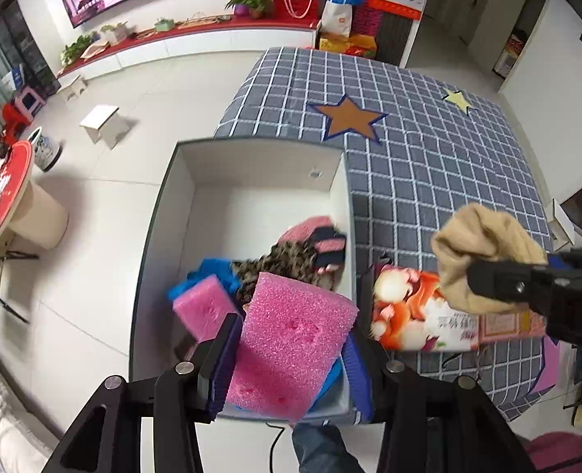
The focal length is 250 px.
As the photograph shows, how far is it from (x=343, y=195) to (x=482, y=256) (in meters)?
0.161

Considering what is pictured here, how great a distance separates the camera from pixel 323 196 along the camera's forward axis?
0.339 m

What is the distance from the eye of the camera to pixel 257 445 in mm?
678

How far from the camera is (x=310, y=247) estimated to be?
235 millimetres

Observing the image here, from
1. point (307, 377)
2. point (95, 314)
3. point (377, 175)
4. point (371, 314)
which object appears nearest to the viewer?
point (307, 377)

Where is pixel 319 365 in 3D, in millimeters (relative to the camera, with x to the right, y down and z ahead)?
(13, 56, 99)

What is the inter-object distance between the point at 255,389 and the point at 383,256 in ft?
0.855

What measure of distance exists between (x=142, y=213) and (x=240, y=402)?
44.80 inches

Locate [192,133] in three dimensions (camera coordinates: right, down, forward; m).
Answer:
(-0.493, -0.529, 1.133)

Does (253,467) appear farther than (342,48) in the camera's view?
No

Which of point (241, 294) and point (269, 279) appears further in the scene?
point (241, 294)

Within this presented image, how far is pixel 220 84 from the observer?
1.255m

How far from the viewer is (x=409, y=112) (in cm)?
43.4

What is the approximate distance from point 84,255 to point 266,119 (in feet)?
3.957

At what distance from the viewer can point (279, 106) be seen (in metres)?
0.414

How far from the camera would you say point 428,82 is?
497 millimetres

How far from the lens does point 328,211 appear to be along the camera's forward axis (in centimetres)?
33.2

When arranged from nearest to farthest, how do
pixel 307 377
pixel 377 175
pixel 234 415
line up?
pixel 307 377, pixel 234 415, pixel 377 175

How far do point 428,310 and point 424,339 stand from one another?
3.0 centimetres

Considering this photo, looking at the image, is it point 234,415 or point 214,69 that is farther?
point 214,69

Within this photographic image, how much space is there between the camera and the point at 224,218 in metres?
0.323

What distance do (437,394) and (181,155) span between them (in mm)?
313

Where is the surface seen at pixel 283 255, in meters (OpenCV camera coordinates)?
(-0.007, 0.018, 0.241)
